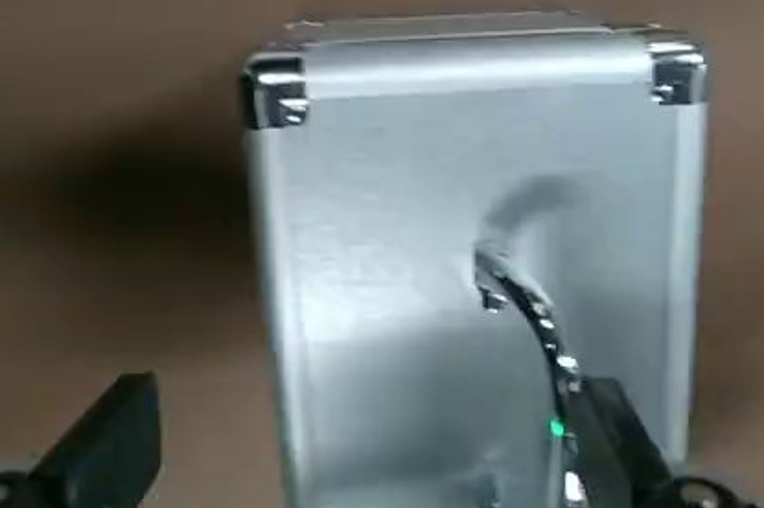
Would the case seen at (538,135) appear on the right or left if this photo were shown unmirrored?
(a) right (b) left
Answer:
(a) right
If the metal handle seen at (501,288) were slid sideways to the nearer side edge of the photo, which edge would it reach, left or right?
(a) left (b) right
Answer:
(b) right
